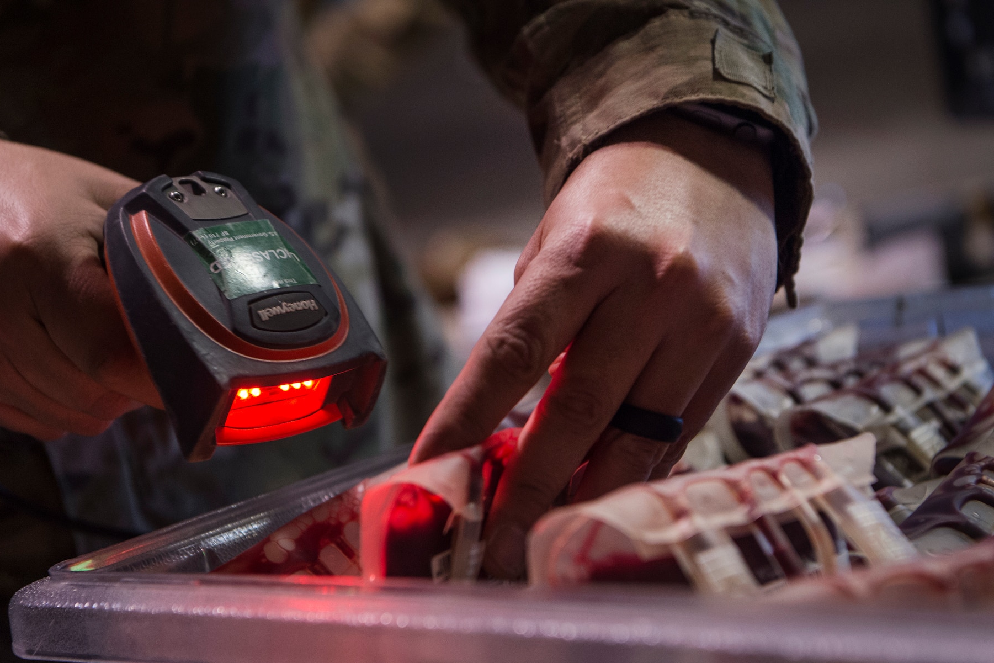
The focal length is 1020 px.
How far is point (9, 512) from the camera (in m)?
0.505
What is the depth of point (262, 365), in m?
0.309
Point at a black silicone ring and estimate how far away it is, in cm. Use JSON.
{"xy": [647, 424], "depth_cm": 34.0}
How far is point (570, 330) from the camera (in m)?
0.329
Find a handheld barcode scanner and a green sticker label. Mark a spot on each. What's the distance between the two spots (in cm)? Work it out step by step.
Handheld barcode scanner: at (237, 317), depth: about 31.5 cm
Green sticker label: at (249, 257), depth: about 33.8 cm
Gap in the image plane: about 2.1 cm
Depth gap = 33.8 - 31.5 = 2.3 cm
Total distance = sqrt(gap in the image plane^2 + depth gap^2) = sqrt(2.1^2 + 2.3^2) = 3.1 cm
